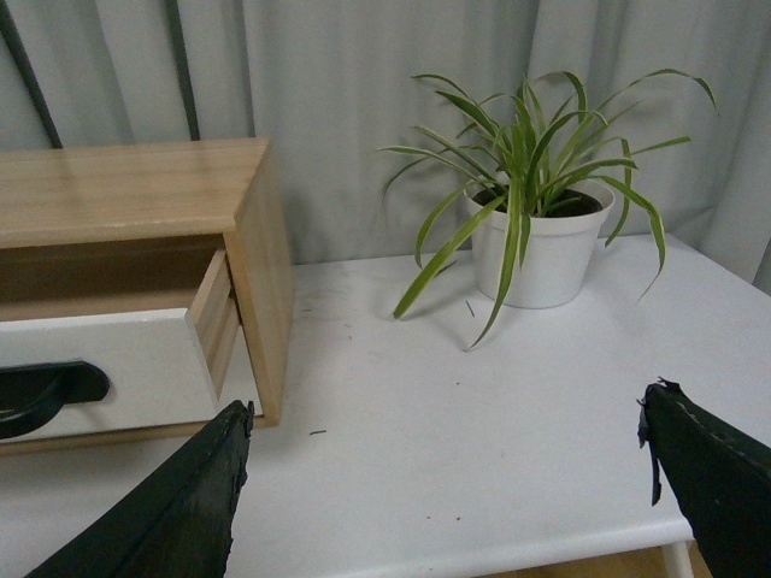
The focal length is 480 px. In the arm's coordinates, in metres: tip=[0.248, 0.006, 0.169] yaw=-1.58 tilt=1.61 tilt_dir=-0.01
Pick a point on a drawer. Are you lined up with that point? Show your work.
Drawer: at (133, 367)
Going straight down, the gripper lands: below the image
Gap right in the image ≈ -0.154 m
Gap up in the image ≈ 0.141 m
Image right, in the arm's axes = (cos(yaw), sin(yaw)) = (cos(-1.58), sin(-1.58)) = (-0.009, -1.000)
Image up, in the arm's axes = (-sin(yaw), cos(yaw)) = (1.000, -0.009)
Move = gap right × image right + gap up × image up = -0.154 × (-0.009, -1.000) + 0.141 × (1.000, -0.009) = (0.142, 0.153) m
Target = tip + move = (0.248, 0.006) + (0.142, 0.153) = (0.390, 0.159) m
Distance to move = √(0.142² + 0.153²) = 0.209 m
Lined up (within 0.02 m)? 0.209 ≥ 0.02, so no
